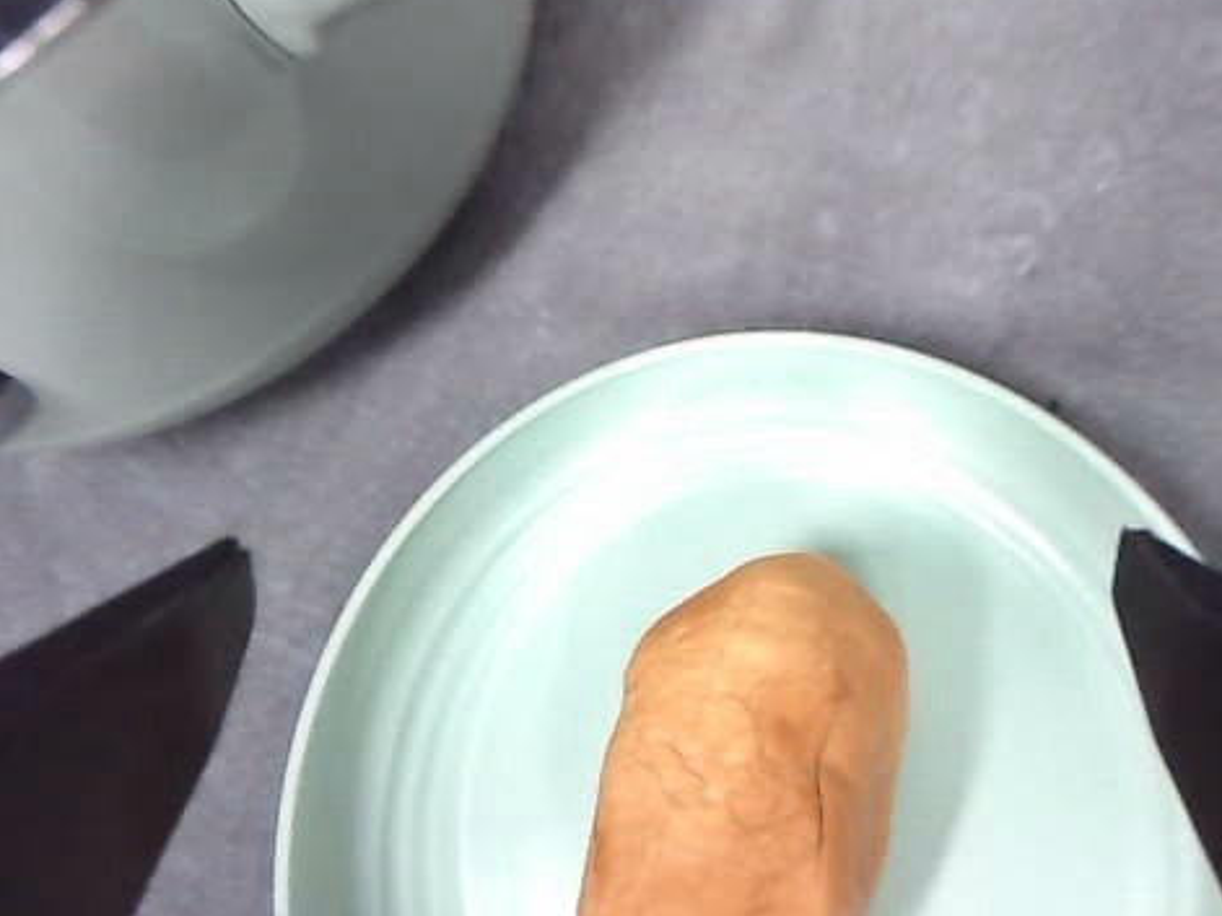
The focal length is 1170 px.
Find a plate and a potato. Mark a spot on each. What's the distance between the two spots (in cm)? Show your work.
Plate: at (457, 722), depth ≈ 26.6 cm
Potato: at (751, 764), depth ≈ 20.2 cm
Offset across the image ≈ 6.5 cm
Depth offset = 26.6 - 20.2 = 6.4 cm
Distance = √(offset across the image² + depth offset²) = √(6.5² + 6.4²) = 9.1 cm
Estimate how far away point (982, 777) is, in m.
0.241
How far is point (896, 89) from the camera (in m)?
0.315
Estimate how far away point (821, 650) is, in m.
0.213
